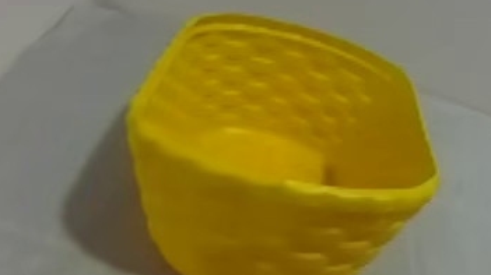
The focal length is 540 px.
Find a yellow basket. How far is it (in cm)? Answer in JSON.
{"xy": [237, 208], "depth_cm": 28.9}
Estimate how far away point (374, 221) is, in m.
0.302
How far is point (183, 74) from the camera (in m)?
0.423
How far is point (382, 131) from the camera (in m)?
0.439
